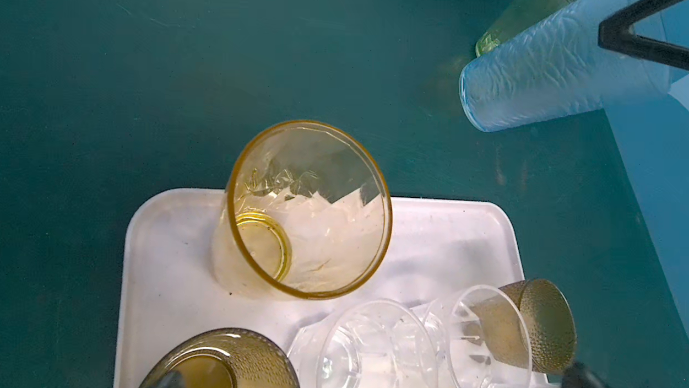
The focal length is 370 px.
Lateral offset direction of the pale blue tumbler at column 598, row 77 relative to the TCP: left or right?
Right.
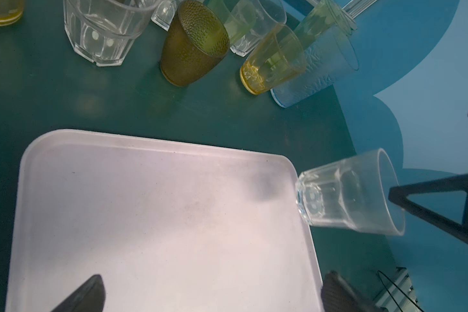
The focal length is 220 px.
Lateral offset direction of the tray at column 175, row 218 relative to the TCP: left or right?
Left.
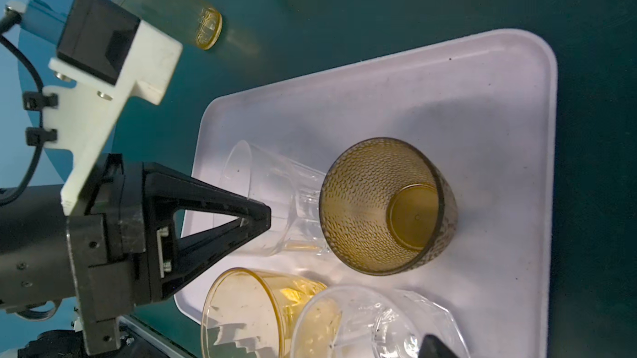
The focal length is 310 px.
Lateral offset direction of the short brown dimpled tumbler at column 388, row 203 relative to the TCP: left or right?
Right.
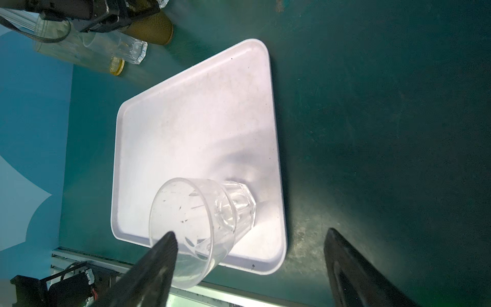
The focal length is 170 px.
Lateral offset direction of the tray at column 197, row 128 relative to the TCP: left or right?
Left.
